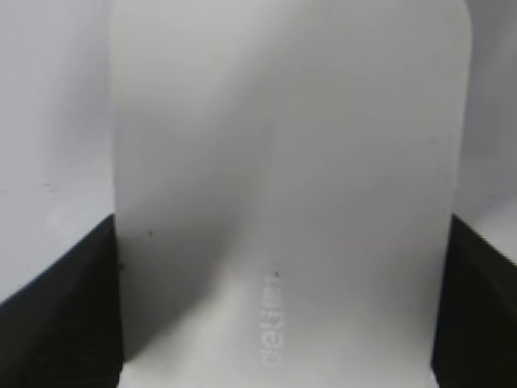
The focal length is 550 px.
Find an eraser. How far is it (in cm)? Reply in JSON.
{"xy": [284, 174], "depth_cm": 9.9}
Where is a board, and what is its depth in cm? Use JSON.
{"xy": [9, 84], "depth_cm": 12.9}
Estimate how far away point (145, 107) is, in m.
0.10
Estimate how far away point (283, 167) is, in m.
0.10
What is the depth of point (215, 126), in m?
0.10
